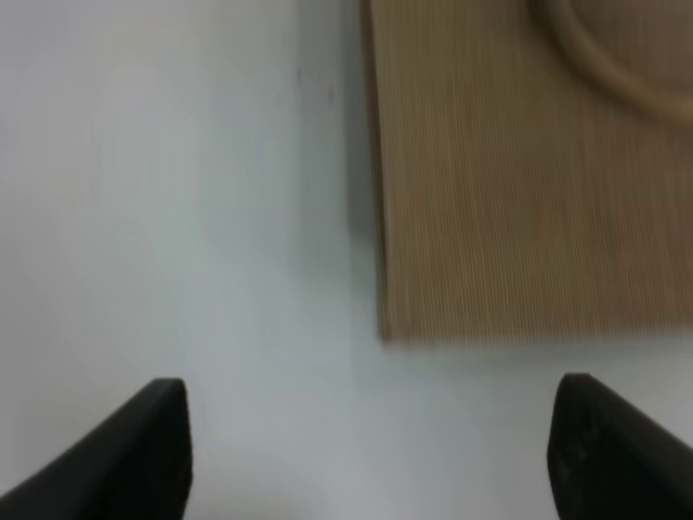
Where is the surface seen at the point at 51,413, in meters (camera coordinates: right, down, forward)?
(-0.175, 0.087, 0.385)

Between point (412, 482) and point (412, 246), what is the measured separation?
0.156 m

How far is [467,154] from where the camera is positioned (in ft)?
1.106

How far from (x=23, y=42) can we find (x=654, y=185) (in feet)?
1.221

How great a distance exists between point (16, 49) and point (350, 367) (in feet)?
0.914

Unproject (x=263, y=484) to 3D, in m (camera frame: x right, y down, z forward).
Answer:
(-0.052, 0.130, 0.389)

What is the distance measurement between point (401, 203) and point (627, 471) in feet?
0.792

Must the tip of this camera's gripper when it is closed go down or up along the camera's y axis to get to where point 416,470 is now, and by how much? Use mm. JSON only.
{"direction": "down", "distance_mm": 94}

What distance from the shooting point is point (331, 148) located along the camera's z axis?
0.406m

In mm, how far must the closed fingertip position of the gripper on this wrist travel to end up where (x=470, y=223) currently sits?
219

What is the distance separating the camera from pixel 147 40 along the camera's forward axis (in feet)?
1.329

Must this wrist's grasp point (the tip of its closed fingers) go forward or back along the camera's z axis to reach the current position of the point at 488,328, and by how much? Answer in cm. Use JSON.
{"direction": "forward", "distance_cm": 19.6}

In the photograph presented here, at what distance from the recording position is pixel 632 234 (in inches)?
13.27

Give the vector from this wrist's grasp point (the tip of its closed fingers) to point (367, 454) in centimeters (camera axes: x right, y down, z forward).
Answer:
(0.6, 8.4, 27.0)

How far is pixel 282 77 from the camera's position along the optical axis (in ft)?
1.338

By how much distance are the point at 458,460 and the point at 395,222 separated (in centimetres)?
16.2

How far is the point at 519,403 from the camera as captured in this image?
0.402 metres

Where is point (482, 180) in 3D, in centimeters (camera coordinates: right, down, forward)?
(6.6, -4.3, 33.5)

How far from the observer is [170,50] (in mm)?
405

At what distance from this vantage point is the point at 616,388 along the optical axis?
0.407 m

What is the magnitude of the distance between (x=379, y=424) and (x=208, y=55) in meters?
0.248

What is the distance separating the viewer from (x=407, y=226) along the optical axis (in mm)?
326
